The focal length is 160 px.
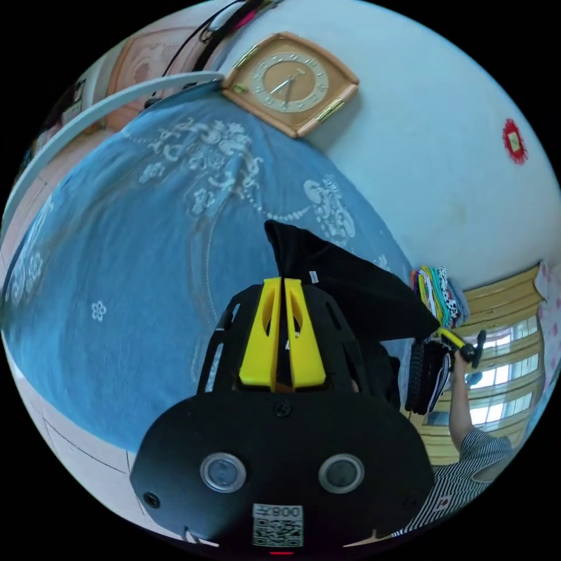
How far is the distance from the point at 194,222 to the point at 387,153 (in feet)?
2.994

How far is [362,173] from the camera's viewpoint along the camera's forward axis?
71.7 cm

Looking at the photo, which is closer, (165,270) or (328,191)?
(165,270)

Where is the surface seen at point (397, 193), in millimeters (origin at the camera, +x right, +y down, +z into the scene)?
(663, -541, 736)

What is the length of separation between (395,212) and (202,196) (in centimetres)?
109.6

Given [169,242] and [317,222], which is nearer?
[169,242]

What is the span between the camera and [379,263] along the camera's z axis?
733 millimetres

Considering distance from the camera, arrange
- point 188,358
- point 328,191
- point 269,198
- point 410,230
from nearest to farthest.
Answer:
point 188,358, point 269,198, point 328,191, point 410,230

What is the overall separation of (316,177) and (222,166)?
1.280 feet

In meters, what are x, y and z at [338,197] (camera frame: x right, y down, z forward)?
(0.229, -0.378, 0.625)

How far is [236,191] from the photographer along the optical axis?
336 millimetres

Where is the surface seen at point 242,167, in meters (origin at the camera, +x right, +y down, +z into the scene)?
(-0.112, -0.311, 0.360)

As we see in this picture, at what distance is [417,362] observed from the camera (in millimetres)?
777

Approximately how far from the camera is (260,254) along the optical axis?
0.341 m

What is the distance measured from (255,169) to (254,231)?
8.22 inches

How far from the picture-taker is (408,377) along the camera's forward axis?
774 mm

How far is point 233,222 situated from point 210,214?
51 millimetres

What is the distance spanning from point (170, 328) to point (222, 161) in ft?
1.297

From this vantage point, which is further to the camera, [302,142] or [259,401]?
[302,142]

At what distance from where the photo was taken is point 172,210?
24.5cm

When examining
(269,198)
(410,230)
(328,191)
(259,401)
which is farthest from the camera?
(410,230)

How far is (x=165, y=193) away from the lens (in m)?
0.239

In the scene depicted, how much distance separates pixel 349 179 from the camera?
2.539 ft
